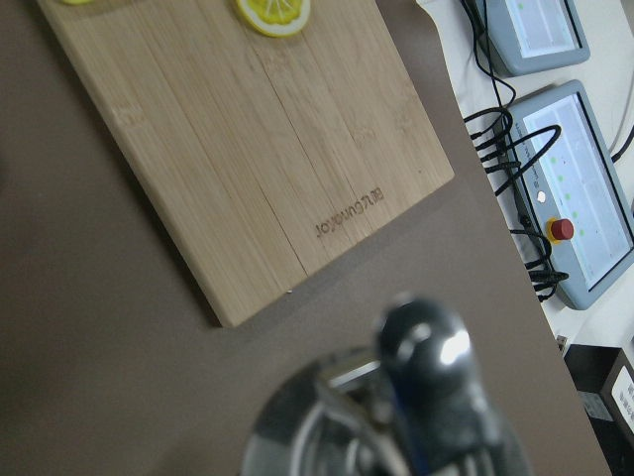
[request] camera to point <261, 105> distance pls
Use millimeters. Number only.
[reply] 313
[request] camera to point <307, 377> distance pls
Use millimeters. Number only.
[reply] 213
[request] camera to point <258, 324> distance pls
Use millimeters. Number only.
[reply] 310
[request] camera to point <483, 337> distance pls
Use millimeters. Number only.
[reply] 420
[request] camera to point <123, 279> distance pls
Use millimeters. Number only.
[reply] 271
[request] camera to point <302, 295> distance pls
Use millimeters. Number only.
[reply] 330
